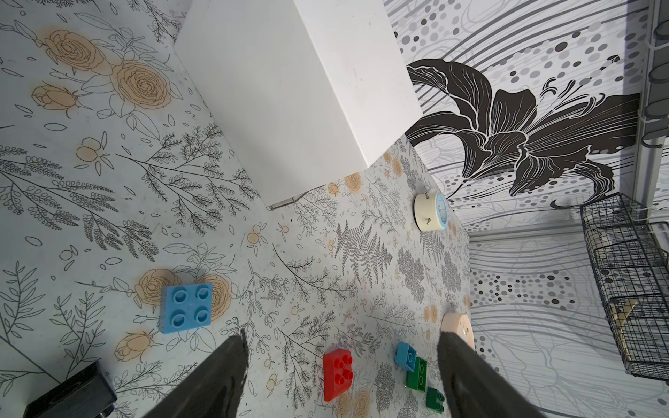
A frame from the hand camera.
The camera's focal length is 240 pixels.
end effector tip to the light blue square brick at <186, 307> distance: 15.0cm.
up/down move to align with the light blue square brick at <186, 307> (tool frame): 5.9cm down.
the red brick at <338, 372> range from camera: 28.7cm.
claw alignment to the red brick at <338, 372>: 0.0cm to the left; 20.7cm down.
